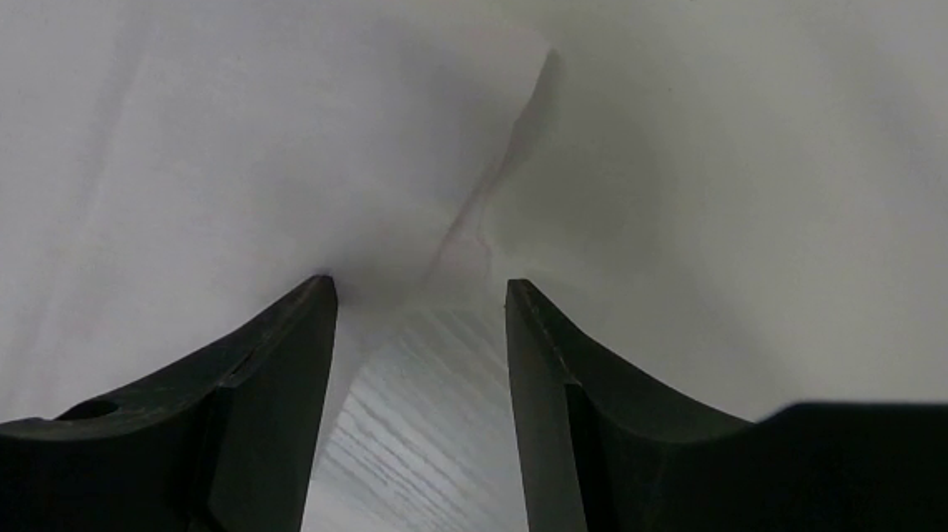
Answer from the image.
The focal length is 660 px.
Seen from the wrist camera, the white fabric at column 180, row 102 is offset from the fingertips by 5.3 cm left.
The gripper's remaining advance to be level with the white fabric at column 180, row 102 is 3.0 cm.
